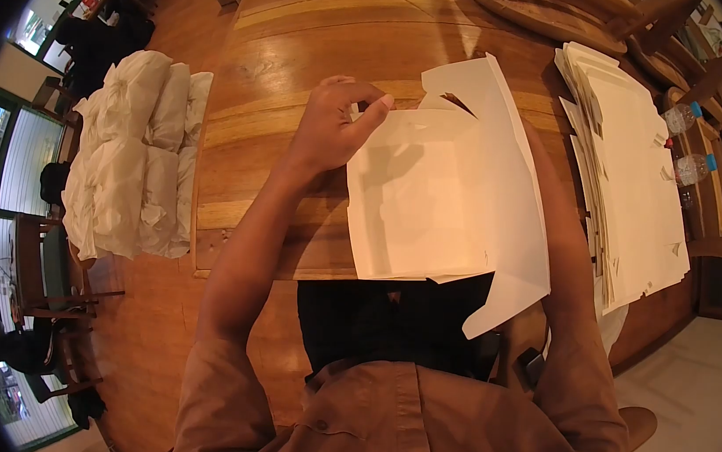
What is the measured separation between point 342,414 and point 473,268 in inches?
9.28

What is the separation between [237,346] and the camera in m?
0.27

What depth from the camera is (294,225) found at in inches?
13.48

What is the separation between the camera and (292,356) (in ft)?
3.61

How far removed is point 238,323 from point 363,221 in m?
0.20

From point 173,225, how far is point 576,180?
2.410ft

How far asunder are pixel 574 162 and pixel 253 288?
1.573ft

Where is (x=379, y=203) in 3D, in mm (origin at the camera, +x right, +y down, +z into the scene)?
(23, -28, 337)

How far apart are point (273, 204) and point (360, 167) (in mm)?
123

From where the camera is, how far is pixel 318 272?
334 millimetres

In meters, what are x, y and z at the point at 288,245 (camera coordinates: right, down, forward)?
(-0.094, 0.024, 0.340)

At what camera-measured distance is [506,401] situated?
219mm

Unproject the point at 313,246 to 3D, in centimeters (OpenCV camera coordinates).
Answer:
(-5.9, 2.6, 33.5)

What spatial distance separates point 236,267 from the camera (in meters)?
0.28

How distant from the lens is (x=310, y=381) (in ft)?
1.57

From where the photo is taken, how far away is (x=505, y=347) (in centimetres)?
57.2

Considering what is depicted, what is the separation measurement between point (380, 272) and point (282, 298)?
92.6 centimetres

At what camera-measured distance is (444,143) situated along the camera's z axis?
12.99 inches
